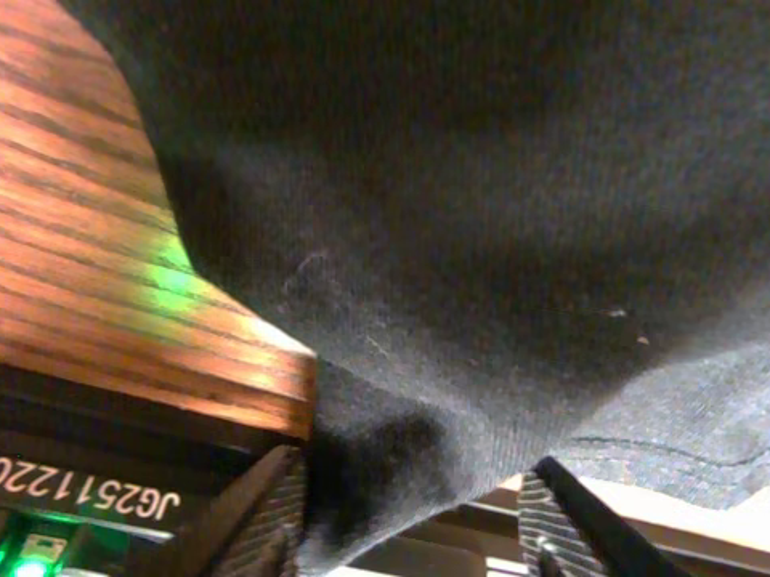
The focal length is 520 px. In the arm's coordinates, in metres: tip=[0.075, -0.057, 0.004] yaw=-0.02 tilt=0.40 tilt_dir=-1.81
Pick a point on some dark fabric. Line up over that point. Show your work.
Dark fabric: pixel (563, 202)
Going straight down, the gripper lands at: (411, 473)
Offset right in the image ~ 0.017 m
Offset up in the image ~ 0.055 m
Image right, in the arm's axes = (cos(yaw), sin(yaw)) = (cos(-0.02), sin(-0.02)) = (1.000, -0.020)
Image up, in the arm's axes = (-sin(yaw), cos(yaw)) = (0.020, 1.000)
Move = offset right * image right + offset up * image up = 0.017 * (1.000, -0.020) + 0.055 * (0.020, 1.000) = (0.018, 0.055) m
Goal = tip + move = (0.075, -0.057) + (0.018, 0.055) = (0.093, -0.002) m
Distance to move = sqrt(0.018**2 + 0.055**2) = 0.058 m
Lined up already (within 0.02 m)? 0.058 >= 0.02, so no
